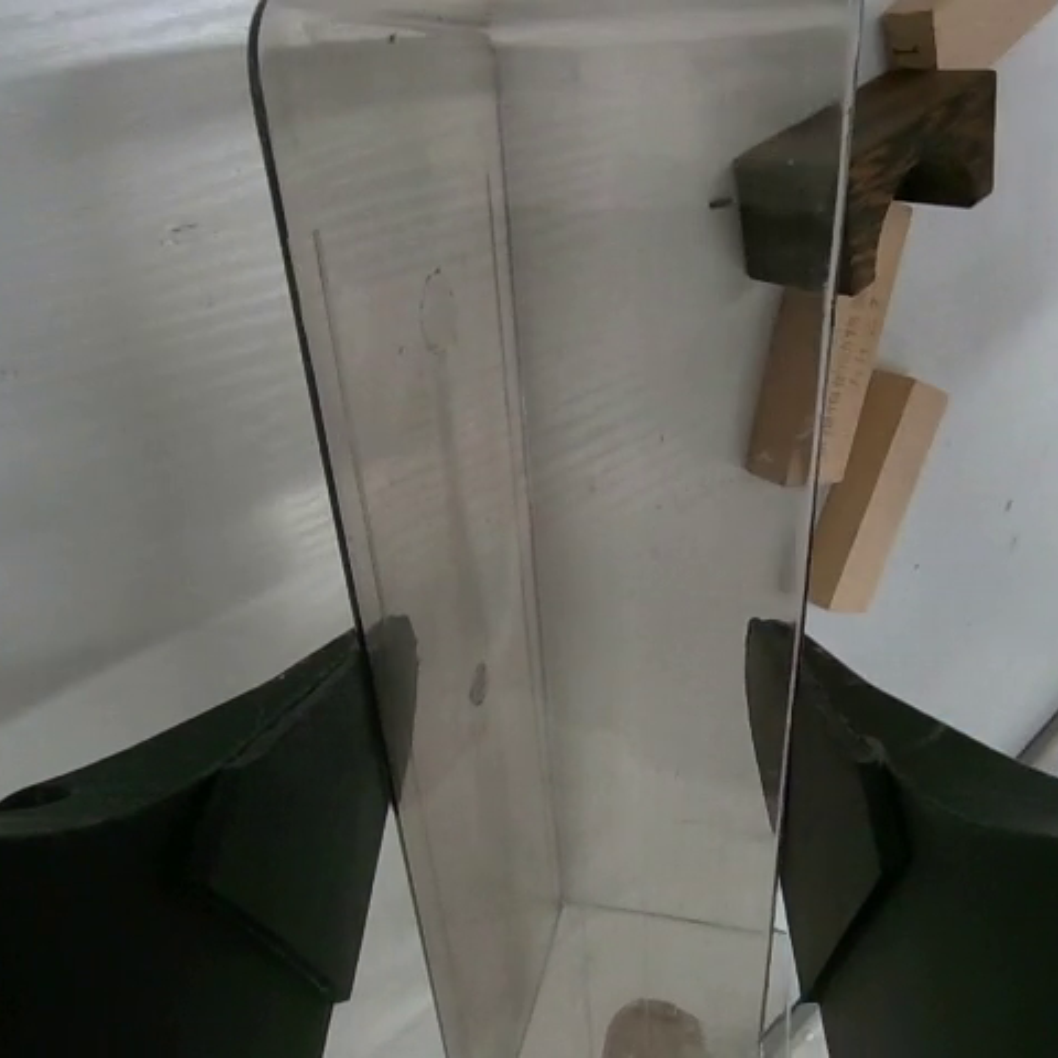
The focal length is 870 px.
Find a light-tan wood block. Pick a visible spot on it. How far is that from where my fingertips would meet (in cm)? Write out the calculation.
Where the fingertips would meet: pixel (574, 635), depth ≈ 14.9 cm
Light-tan wood block: pixel (862, 512), depth ≈ 26.9 cm
Ahead = object depth − fingertip depth = 26.9 − 14.9 = 12.0 cm
Right of the fingertips ≈ 8.5 cm
Down from the fingertips ≈ -2.5 cm
Straight-line distance = √(ahead² + right² + down²) = √(12.0² + 8.5² + (-2.5)²) = 14.9 cm
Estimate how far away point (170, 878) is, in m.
0.07
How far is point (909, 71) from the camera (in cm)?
21.1
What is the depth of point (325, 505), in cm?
15.6
